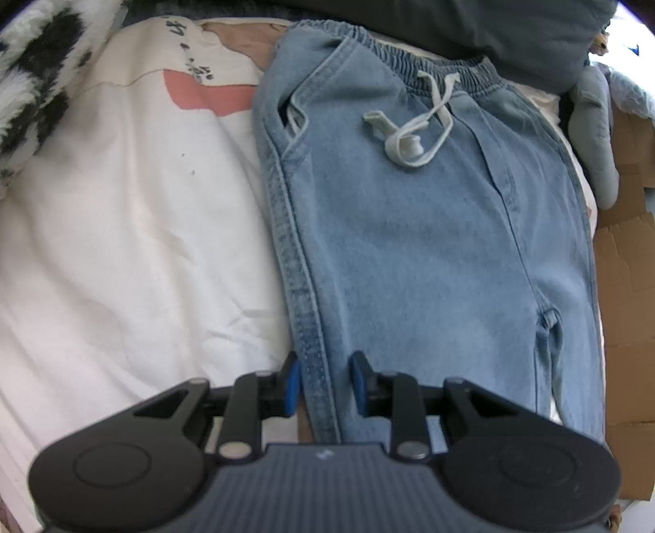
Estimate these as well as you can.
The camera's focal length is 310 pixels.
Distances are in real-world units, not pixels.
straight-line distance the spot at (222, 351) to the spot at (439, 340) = 152 millimetres
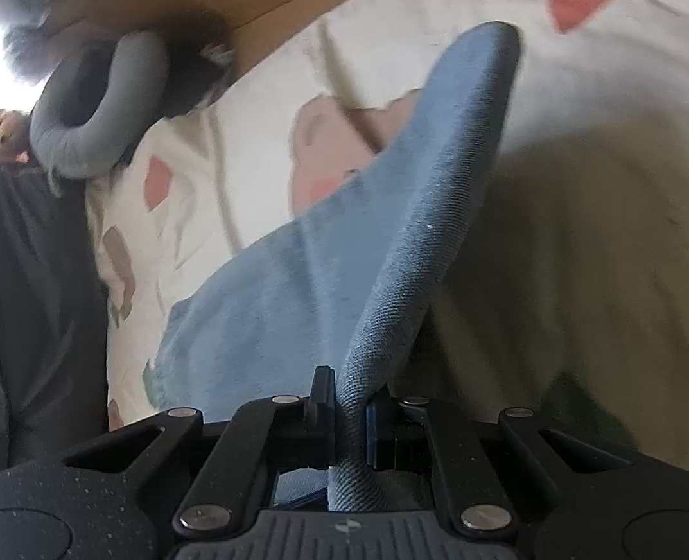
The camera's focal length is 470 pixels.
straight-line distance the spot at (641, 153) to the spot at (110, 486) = 286 millimetres
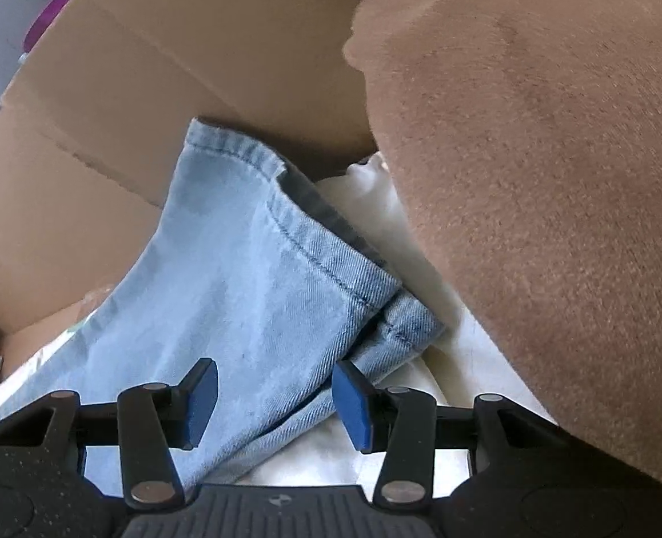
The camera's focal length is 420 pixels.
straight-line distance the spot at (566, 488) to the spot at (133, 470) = 69 millimetres
